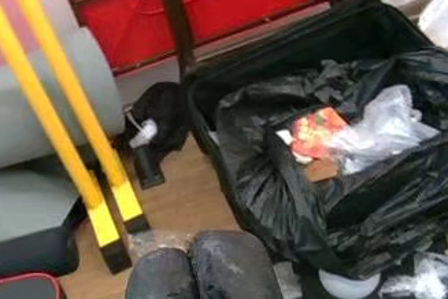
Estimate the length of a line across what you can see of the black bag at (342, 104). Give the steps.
Actual size ~ 50.6 cm
Opposite edges: (301, 22), (415, 247)
Size in the image = sqrt((415 - 301)**2 + (247 - 22)**2) = 252 px
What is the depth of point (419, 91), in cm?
108.4
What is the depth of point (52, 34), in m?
1.112
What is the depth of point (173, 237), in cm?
122.8
